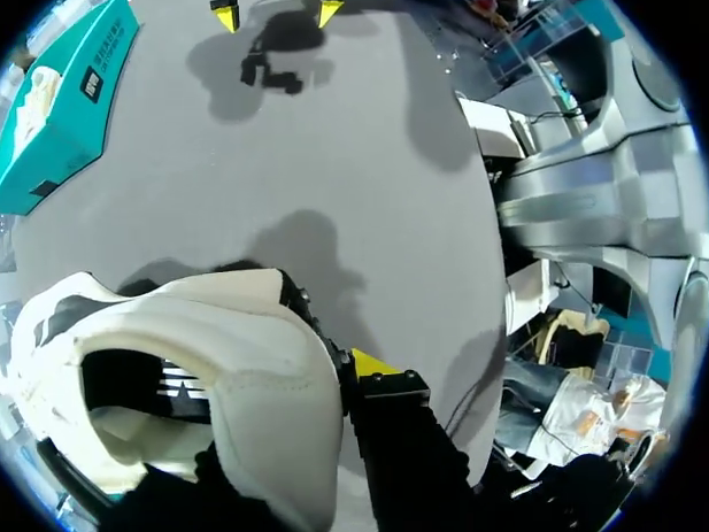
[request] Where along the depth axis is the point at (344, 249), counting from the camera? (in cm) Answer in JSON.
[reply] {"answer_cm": 29.7}
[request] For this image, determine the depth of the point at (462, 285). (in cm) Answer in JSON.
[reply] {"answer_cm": 35.4}
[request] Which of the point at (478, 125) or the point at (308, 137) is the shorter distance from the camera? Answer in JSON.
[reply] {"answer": "point at (308, 137)"}
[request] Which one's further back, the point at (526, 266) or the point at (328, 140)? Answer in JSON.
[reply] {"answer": "point at (526, 266)"}
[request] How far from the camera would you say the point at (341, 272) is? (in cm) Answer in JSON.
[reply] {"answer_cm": 29.8}
